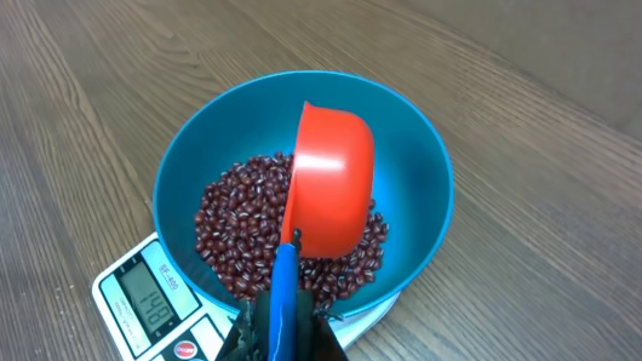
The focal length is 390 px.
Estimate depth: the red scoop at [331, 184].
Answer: 5.5 inches
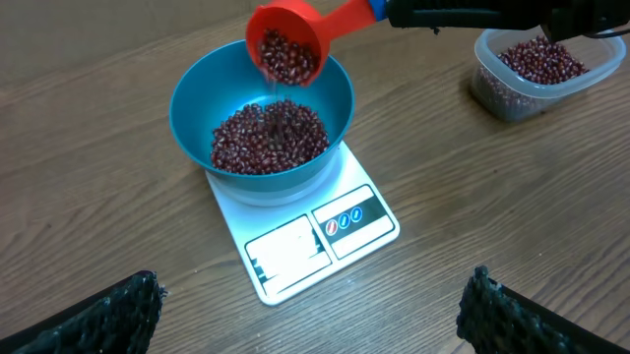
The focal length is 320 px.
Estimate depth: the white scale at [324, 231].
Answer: 12.4 inches
